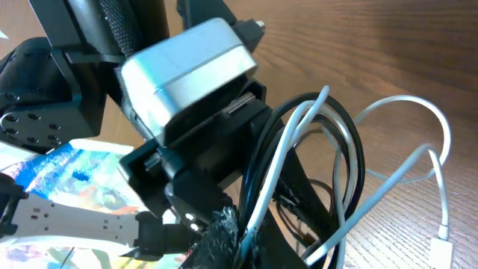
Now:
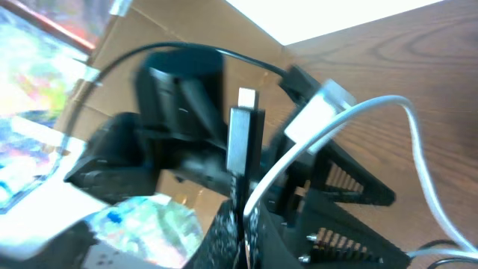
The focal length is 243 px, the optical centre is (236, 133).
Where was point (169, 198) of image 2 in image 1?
[131, 148]
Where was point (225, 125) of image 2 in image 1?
moved
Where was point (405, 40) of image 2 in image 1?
out of view
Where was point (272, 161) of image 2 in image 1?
moved
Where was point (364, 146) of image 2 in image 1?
[291, 60]
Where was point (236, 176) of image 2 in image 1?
moved
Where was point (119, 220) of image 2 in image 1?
[86, 178]
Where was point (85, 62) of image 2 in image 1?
out of view
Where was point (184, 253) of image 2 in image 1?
hidden
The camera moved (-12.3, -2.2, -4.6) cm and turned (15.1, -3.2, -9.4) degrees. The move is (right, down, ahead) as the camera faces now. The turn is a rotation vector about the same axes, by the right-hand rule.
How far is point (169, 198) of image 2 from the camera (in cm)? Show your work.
In image 1: (131, 148)
Lens distortion: small
Corrected for the turn = (131, 148) rotated by (-15.1, 3.2, 9.4) degrees = (136, 196)
Parallax in x = 136 − 169 = -33 px
Pixels from centre = 136 − 236 = -100 px
Depth = (focal length × move right − pixels from centre × move ahead) / parallax = (243 × (-12.3) − (-100) × (-4.6)) / (-33) = (-2988.9 − 460) / (-33) = -3448.9 / (-33) = 104.5 cm
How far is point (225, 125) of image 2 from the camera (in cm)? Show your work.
In image 1: it moved, so can't triangulate
Depth by eye ≈ 20.8 cm
